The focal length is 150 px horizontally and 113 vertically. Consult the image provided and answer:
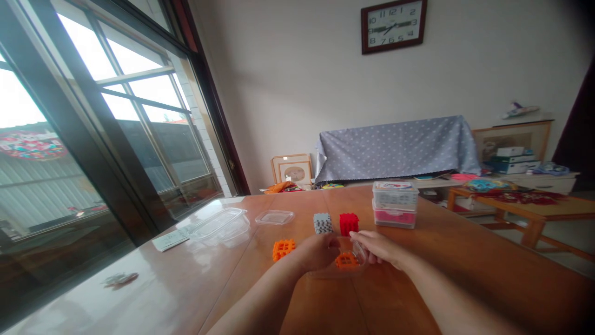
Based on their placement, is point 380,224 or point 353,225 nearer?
point 353,225

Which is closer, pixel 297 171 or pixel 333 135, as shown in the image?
pixel 333 135

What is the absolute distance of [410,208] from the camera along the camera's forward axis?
0.456 metres

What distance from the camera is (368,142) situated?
146.4 cm

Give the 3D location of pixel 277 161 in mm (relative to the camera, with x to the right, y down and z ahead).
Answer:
(-265, -165, 1843)

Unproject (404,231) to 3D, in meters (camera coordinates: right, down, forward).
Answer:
(0.353, 0.262, 0.495)

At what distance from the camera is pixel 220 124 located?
1.503 metres

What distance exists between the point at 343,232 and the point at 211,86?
187.2 centimetres

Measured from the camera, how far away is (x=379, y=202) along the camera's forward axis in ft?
1.607

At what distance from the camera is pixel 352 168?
1.554 metres

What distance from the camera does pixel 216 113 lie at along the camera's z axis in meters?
1.443

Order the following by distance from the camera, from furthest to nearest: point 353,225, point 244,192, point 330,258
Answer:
point 244,192, point 353,225, point 330,258

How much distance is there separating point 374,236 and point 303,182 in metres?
1.418

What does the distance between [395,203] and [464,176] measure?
1.661 m

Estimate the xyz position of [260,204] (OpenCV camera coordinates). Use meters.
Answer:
(-0.218, 0.243, 0.842)

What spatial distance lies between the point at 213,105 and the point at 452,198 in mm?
2524

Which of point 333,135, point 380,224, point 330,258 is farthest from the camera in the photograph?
point 333,135

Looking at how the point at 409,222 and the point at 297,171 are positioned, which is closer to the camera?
the point at 409,222

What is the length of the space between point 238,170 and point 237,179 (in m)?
0.153

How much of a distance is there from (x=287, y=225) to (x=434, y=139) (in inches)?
68.54

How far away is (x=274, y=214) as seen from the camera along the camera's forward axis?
700 mm

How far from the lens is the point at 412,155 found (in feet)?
4.988

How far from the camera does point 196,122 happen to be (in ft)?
5.217
